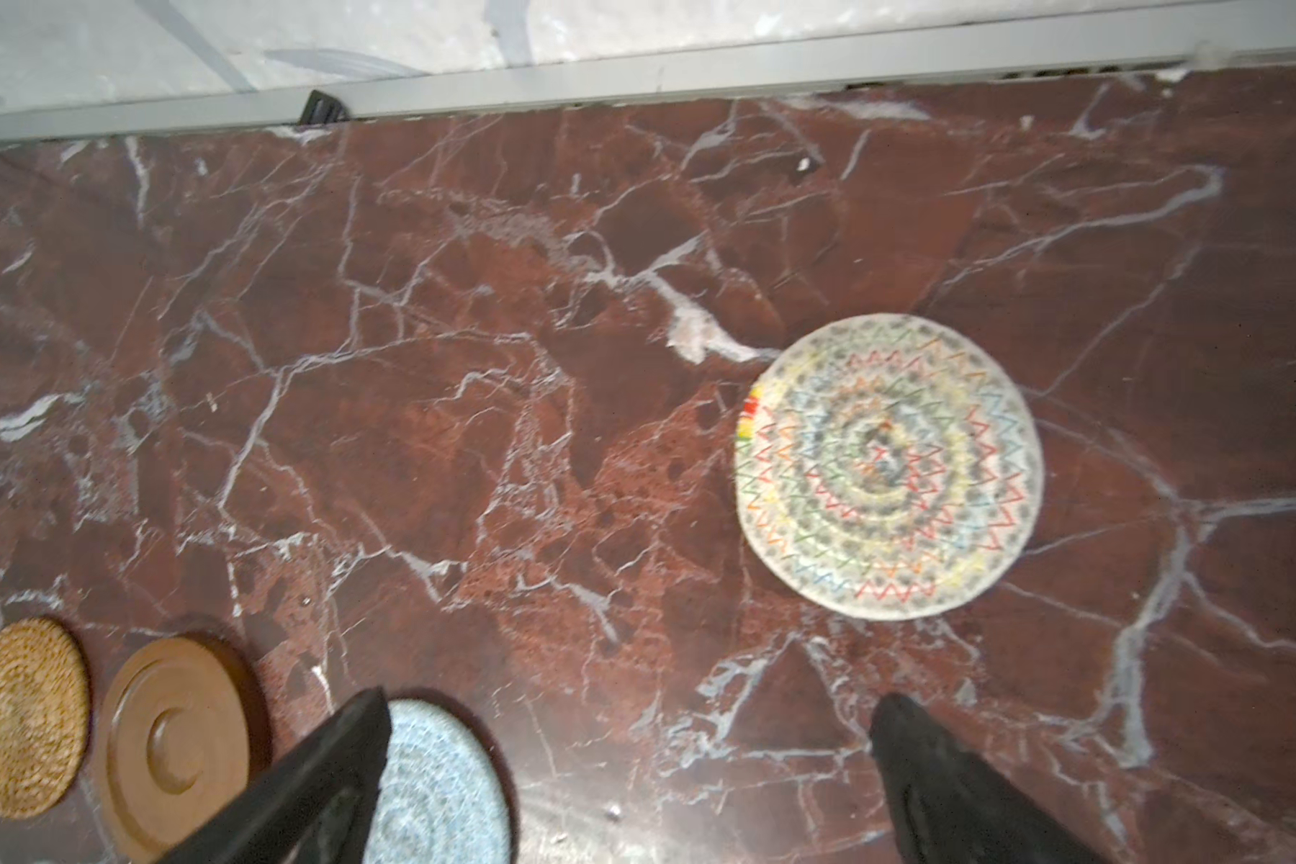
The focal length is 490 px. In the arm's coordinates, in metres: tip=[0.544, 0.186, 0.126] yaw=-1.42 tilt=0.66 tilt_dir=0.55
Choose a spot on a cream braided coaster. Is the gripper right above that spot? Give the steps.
Cream braided coaster: at (888, 466)
Going straight down, the gripper lands at: (695, 603)
Gap right in the picture: about 0.074 m
Gap up in the picture: about 0.050 m
Picture right, in the arm's axes = (cos(yaw), sin(yaw)) = (cos(-1.42), sin(-1.42)) = (0.150, -0.989)
Picture up, in the arm's axes = (-sin(yaw), cos(yaw)) = (0.989, 0.150)
Move = gap right * picture right + gap up * picture up = 0.074 * (0.150, -0.989) + 0.050 * (0.989, 0.150) = (0.061, -0.066) m
New position = tip + move = (0.544, 0.186) + (0.061, -0.066) = (0.605, 0.120) m
Distance to move = sqrt(0.061^2 + (-0.066)^2) = 0.090 m
Lined up (within 0.02 m)? 0.090 >= 0.02, so no
